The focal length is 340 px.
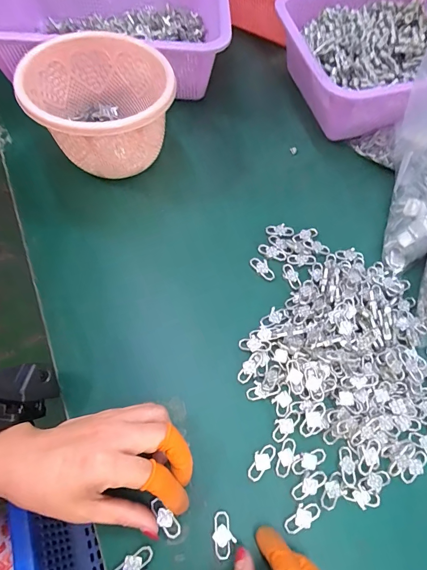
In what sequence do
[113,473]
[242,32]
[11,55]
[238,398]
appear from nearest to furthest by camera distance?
[113,473]
[238,398]
[11,55]
[242,32]

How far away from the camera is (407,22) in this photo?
455mm

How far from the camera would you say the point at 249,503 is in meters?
0.247

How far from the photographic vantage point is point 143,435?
0.236m

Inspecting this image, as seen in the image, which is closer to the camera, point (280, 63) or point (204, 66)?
point (204, 66)

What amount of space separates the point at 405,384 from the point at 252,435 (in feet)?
0.494

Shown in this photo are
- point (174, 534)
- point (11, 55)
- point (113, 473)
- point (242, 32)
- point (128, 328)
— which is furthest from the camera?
point (242, 32)

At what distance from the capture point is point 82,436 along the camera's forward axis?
23.2 centimetres

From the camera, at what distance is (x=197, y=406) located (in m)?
0.289

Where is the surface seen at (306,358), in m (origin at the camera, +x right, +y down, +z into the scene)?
(0.088, 0.071, 0.301)

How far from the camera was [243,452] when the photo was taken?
267 mm

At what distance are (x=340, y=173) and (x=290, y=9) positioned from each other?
0.223 m

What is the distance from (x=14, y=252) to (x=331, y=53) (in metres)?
1.104

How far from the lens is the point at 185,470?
0.795ft

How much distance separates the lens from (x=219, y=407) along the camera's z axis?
0.947ft

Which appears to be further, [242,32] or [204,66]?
[242,32]

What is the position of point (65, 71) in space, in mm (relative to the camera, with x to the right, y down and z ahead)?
(-156, -223, 413)

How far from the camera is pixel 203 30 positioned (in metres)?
0.535

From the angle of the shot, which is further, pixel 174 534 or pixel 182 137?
pixel 182 137

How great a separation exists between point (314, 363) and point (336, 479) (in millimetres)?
98

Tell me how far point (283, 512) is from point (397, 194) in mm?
359

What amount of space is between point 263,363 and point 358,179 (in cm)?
29.5

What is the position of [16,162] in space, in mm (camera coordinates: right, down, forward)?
(-228, -137, 438)
